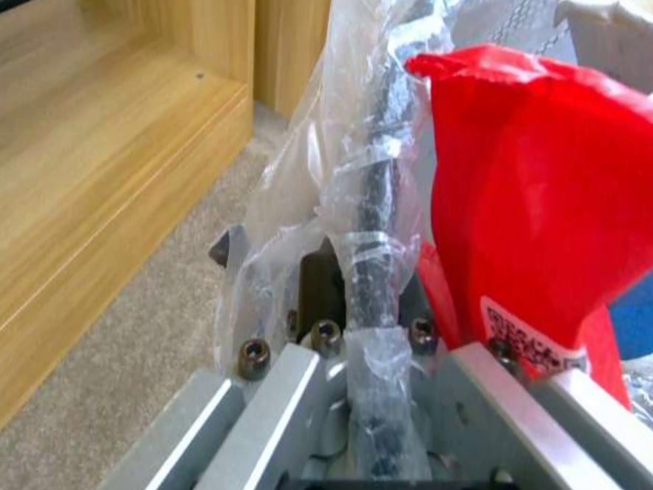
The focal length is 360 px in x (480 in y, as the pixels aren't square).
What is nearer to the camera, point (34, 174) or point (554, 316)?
point (554, 316)

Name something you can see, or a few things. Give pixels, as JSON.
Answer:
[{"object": "plastic bag", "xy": [362, 203]}]

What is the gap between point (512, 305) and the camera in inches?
3.85

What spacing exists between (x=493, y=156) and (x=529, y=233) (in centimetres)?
1.7

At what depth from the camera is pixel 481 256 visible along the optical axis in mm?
100

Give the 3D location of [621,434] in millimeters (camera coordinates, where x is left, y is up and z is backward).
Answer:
(-56, -27, -69)

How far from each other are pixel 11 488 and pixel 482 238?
0.454 m

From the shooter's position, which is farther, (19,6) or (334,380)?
(19,6)

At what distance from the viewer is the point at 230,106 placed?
558 mm

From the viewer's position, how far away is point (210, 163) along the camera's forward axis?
553 millimetres

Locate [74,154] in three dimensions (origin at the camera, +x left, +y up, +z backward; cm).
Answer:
(31.5, 8.5, -43.8)

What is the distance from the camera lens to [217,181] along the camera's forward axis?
581 millimetres

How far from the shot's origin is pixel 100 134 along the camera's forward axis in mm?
464

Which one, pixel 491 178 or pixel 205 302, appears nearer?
pixel 491 178

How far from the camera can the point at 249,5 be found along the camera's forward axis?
0.502 metres

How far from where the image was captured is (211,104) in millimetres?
540

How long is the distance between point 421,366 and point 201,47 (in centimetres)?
58.8

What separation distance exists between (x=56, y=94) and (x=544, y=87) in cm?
60.3
